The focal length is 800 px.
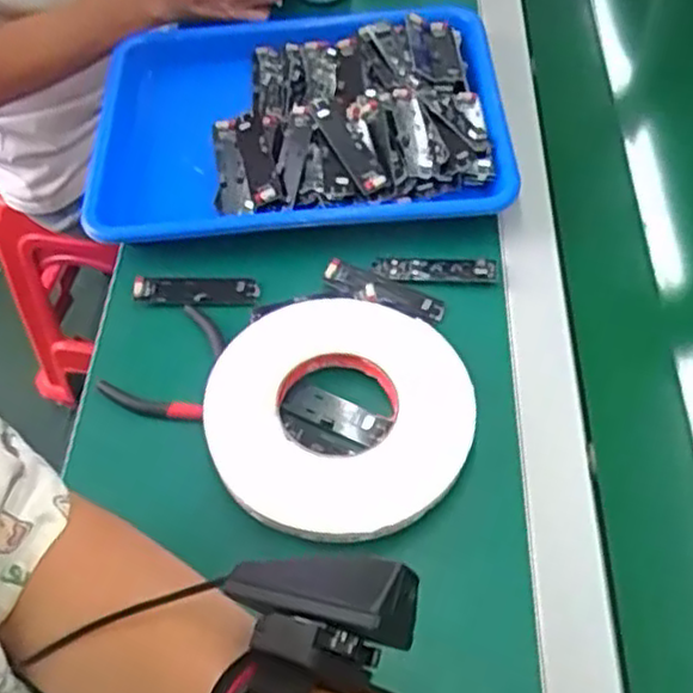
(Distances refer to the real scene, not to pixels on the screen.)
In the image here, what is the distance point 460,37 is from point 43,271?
2.257 feet

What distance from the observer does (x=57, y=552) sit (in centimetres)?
39.1

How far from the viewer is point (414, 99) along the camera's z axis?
649mm

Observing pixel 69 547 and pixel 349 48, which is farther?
pixel 349 48

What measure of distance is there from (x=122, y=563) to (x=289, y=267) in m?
0.273

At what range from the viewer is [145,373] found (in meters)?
0.558

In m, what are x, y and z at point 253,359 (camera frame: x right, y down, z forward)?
(-0.062, 0.008, 0.535)

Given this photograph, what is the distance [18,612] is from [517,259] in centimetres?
40.3

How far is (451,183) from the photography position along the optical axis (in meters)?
0.614

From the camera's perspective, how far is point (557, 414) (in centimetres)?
53.3

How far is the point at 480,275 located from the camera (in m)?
0.591

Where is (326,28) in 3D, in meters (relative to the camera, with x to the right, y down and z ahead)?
(-0.018, -0.286, 0.716)

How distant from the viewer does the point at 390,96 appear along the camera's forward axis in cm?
65.1

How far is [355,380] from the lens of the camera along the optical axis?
542 millimetres

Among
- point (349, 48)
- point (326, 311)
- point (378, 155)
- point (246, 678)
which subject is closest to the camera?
point (246, 678)

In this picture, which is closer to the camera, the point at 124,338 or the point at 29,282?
the point at 124,338

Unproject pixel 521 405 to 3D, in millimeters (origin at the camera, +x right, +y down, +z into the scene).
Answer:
(117, 39, 536)

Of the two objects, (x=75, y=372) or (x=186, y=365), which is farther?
(x=75, y=372)

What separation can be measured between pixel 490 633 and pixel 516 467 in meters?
0.105

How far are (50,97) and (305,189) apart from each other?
365 mm

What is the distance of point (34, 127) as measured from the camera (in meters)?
0.851

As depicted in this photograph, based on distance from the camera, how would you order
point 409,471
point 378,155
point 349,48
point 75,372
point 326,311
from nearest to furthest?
point 409,471, point 326,311, point 378,155, point 349,48, point 75,372
